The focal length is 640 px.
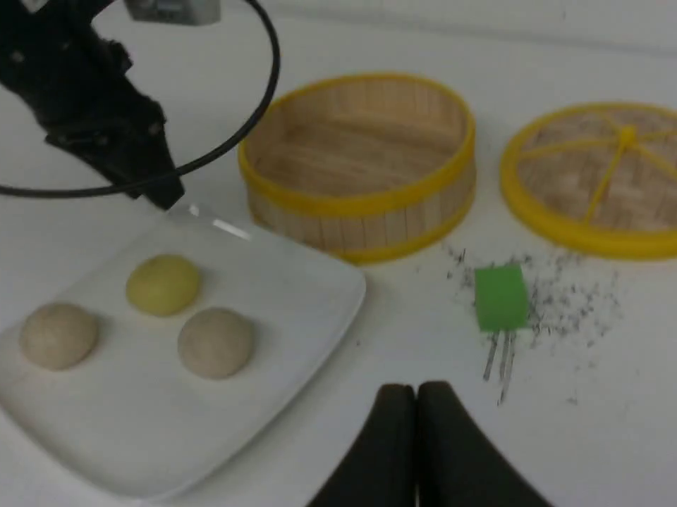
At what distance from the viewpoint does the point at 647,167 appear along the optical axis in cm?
54.2

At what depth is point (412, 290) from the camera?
517mm

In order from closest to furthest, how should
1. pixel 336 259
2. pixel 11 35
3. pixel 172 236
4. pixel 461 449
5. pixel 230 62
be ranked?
1. pixel 461 449
2. pixel 11 35
3. pixel 336 259
4. pixel 172 236
5. pixel 230 62

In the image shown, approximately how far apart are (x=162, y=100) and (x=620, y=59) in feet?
1.881

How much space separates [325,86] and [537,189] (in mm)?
244

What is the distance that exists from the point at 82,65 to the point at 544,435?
368mm

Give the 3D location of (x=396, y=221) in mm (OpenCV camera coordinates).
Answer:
(48, -26, 523)

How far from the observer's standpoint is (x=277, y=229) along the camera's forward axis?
0.569 meters

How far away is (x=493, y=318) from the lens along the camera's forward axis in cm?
46.5

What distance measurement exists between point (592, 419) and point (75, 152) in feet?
1.220

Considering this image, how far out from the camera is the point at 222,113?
79.3cm

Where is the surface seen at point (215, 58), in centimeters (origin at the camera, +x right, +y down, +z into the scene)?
(-17.1, -27.4, 92.0)

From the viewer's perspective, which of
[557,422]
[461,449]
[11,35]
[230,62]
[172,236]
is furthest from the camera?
[230,62]

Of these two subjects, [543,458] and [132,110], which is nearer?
[543,458]

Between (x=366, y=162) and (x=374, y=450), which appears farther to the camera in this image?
(x=366, y=162)

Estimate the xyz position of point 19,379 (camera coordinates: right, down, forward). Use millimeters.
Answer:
(-239, 95, 501)

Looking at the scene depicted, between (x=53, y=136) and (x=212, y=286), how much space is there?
18.4 centimetres

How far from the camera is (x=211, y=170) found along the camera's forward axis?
698 mm

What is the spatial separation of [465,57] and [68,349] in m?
0.591

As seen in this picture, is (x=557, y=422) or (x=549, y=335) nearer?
(x=557, y=422)

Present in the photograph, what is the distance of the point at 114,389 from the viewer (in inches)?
18.90

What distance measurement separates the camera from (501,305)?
1.498 feet

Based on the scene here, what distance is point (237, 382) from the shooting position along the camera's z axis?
46.6cm
